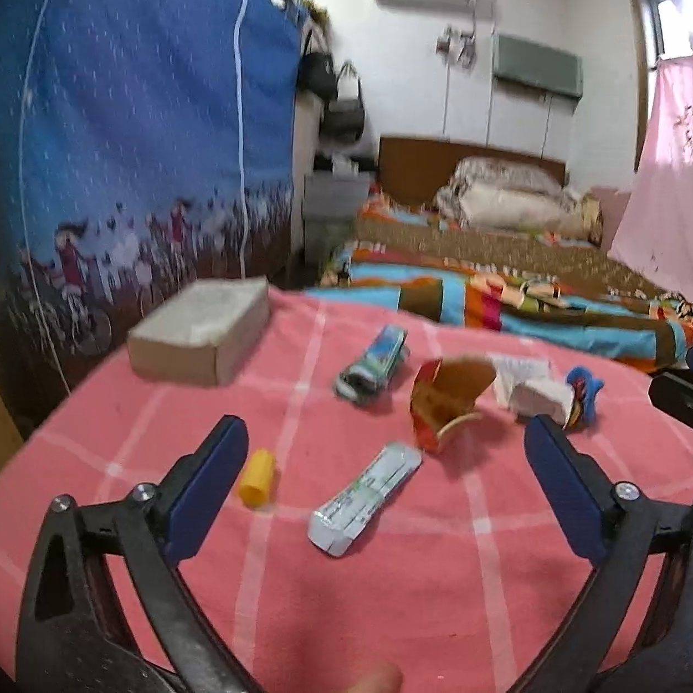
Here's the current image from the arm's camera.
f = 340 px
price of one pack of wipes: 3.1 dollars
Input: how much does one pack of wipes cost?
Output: one pack of wipes costs 3.1 dollars.
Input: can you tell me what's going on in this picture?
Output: a gripper is hovering over a pink checked cloth scattered with a box, some crumpled wrappers and a little yellow cylinder, in a bedroom with a big blue printed sheet hanging on the left.
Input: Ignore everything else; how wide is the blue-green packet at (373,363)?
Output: About 28 mm
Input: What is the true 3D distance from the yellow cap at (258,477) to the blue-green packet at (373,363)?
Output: About 114 mm
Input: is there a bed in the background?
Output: yes, there is.
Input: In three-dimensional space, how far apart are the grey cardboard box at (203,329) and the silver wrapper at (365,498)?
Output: About 171 mm
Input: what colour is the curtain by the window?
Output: the curtain by the window is pink.
